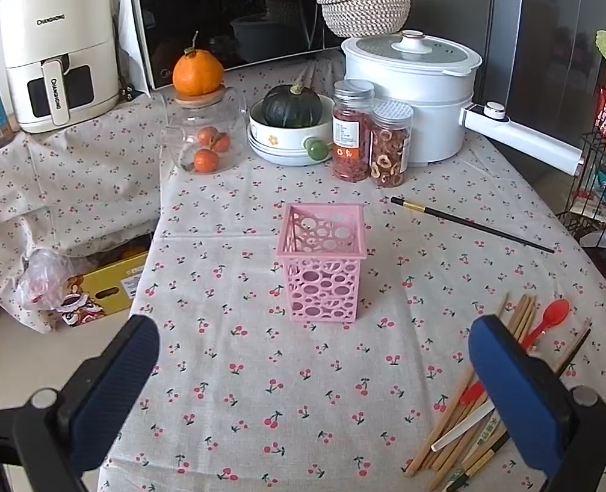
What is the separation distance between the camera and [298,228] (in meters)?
0.377

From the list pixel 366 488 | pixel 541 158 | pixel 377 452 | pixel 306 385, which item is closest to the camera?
pixel 366 488

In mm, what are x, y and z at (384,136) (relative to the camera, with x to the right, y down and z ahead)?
(114, -152, 492)

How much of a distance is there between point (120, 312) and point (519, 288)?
784 mm

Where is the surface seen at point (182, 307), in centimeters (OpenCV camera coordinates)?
(-13.6, 7.0, 39.9)

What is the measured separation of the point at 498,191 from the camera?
52.7cm

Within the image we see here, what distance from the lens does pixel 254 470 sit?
0.265 m

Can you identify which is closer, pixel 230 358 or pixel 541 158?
pixel 230 358

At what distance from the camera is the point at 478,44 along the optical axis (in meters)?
0.642

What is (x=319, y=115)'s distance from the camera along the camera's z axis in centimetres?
58.4

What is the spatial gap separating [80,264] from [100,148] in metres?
0.243

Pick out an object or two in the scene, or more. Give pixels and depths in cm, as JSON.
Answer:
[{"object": "pink perforated holder", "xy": [323, 261], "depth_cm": 32.0}]

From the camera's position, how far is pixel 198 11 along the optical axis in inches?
21.16

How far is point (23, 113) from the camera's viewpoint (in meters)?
0.519

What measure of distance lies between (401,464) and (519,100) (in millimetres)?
775

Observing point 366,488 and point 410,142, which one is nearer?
point 366,488

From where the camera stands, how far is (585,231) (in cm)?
55.4

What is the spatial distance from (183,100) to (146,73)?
138 mm
